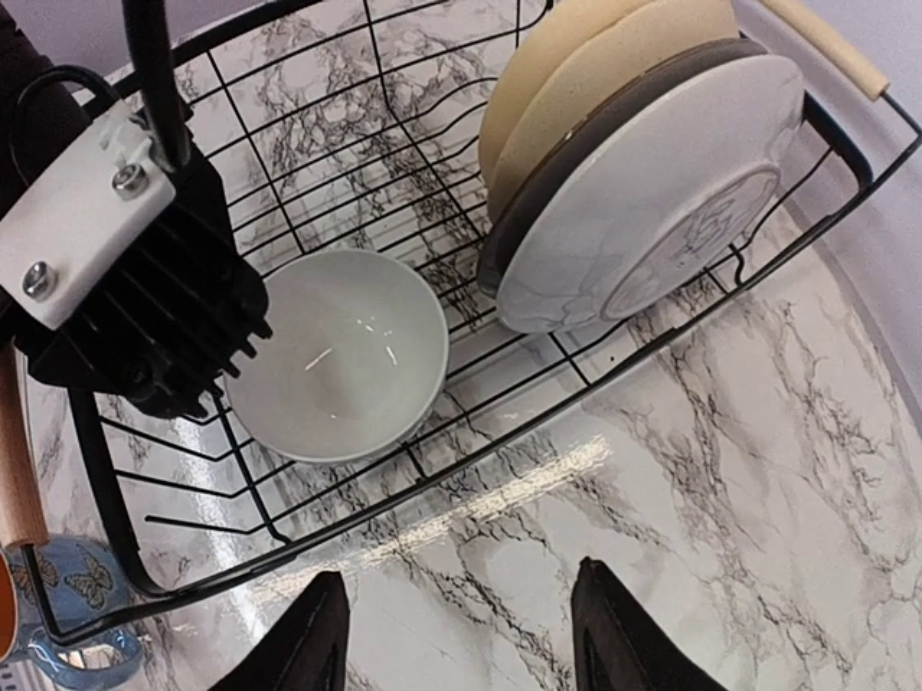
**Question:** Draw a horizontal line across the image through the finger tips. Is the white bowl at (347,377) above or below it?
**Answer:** Above

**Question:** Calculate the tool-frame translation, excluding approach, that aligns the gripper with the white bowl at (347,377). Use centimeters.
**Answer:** Left: 6.1 centimeters / down: 5.6 centimeters

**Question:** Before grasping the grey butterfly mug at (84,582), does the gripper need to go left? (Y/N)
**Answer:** Y

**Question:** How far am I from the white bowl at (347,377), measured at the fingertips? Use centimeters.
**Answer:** Approx. 19.9 centimeters

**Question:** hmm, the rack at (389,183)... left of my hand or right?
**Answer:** Left

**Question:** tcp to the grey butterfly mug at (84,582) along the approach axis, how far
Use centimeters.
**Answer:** Approx. 7.6 centimeters

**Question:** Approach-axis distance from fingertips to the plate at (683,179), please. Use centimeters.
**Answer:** Approx. 12.0 centimeters

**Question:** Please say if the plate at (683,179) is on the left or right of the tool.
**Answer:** Right

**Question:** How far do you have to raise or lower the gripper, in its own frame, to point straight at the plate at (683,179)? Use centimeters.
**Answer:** Up: 6.8 centimeters

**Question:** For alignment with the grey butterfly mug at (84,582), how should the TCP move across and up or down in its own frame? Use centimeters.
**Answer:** Left: 23.3 centimeters / down: 14.9 centimeters

